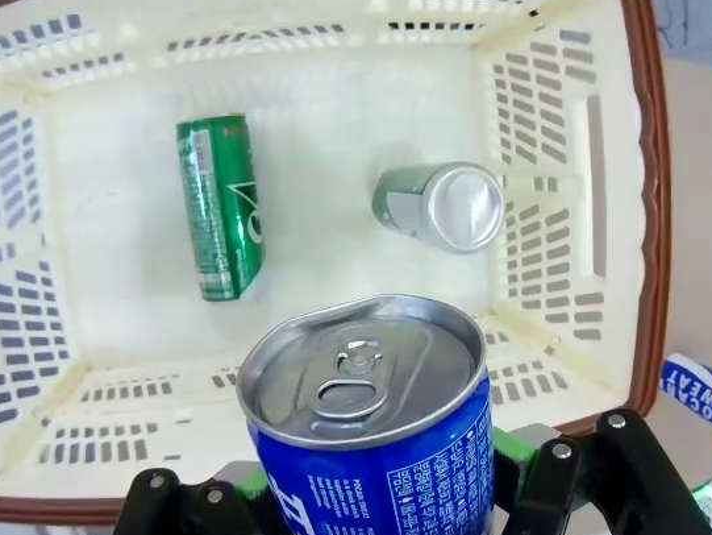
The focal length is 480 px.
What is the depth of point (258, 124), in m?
0.356
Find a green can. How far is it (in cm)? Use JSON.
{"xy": [220, 203], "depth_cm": 31.4}
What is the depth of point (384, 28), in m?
0.304
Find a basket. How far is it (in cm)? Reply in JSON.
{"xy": [562, 206], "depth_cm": 28.8}
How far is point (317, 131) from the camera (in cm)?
36.4
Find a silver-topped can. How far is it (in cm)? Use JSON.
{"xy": [440, 203], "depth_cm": 25.4}
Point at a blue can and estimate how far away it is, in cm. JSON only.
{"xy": [370, 438], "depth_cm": 8.2}
